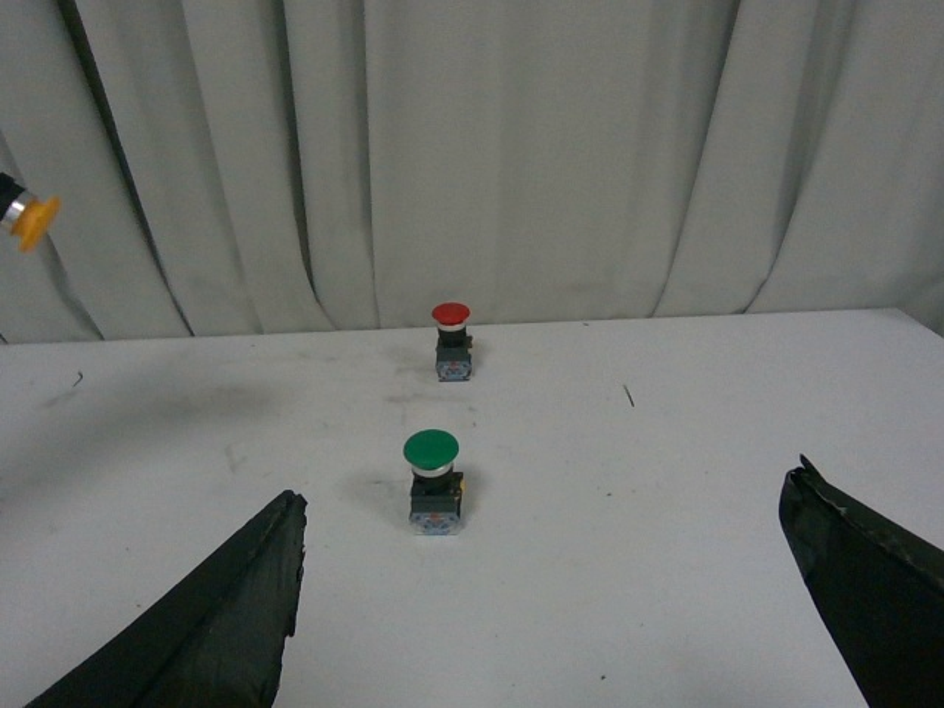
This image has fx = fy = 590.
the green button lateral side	Left
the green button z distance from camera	15.9 inches
